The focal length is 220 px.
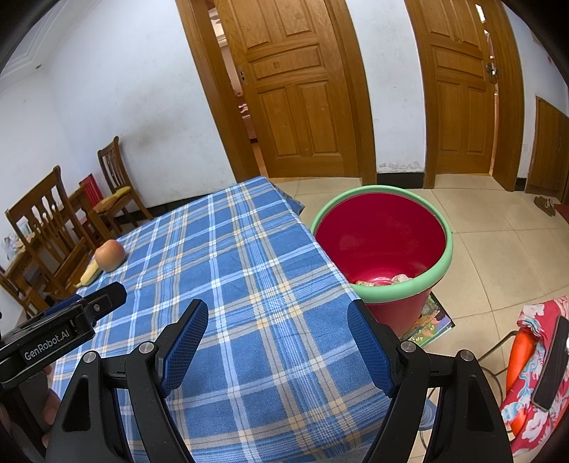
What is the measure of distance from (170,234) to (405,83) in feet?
4.480

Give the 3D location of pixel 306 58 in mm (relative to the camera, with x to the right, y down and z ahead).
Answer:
(178, -1215, 1059)

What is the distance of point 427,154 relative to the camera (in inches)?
42.95

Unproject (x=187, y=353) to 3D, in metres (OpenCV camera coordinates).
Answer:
(-0.040, 0.048, 0.081)

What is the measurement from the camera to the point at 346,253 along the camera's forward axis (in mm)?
469

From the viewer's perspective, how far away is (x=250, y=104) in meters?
1.445

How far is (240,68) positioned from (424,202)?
163.0cm

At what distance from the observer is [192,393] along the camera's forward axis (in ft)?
0.575

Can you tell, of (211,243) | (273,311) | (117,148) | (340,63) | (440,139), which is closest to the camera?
(273,311)

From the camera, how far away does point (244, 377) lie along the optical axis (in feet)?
0.600

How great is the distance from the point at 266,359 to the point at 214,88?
1.451 metres

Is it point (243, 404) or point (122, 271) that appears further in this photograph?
point (122, 271)

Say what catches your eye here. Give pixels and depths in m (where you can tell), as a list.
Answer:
- flowered seat (533,363)
- book (429,326): 0.403 m

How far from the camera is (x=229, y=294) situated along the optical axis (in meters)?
0.271

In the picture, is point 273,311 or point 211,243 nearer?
point 273,311

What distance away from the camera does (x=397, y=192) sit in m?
0.368

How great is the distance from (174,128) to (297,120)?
90.5cm

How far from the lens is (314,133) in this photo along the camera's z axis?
4.747 ft
